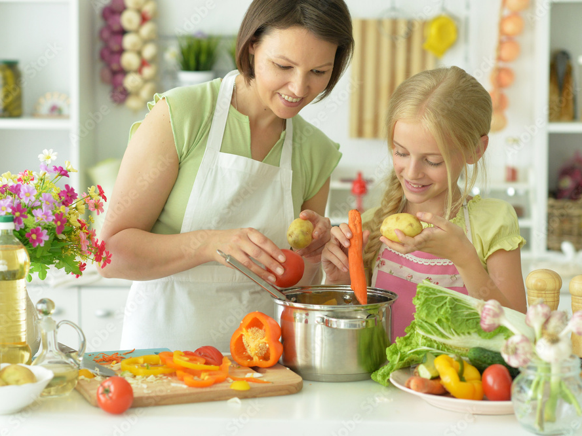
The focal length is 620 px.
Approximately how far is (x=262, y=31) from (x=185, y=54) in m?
1.58

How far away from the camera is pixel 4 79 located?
2756 millimetres

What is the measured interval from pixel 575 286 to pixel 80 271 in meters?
0.87

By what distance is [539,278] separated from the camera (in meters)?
1.08

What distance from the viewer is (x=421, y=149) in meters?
1.36

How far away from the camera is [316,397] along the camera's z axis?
1026 millimetres

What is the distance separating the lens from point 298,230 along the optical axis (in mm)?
1333

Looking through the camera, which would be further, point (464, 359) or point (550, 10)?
point (550, 10)

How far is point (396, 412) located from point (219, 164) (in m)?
0.77

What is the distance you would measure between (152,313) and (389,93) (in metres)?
1.78

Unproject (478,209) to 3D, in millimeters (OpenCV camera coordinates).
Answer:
(446, -20, 1497)

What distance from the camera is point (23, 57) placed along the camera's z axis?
2899mm

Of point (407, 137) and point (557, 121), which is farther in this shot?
point (557, 121)

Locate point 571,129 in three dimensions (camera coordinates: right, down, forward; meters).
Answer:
(1.19, -0.37, 2.67)

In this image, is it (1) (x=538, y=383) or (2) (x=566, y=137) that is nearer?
(1) (x=538, y=383)

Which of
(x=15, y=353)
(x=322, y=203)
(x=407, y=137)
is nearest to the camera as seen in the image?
(x=15, y=353)

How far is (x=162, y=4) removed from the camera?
2.94 m

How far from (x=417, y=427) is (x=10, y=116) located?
2491mm

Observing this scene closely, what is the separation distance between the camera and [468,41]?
2.90 metres

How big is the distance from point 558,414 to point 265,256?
60 centimetres

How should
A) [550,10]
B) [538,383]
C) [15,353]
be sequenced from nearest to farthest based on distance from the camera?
1. [538,383]
2. [15,353]
3. [550,10]

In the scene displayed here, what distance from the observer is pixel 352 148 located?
301cm

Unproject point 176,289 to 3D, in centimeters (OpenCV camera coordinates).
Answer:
(-29, 18, 157)
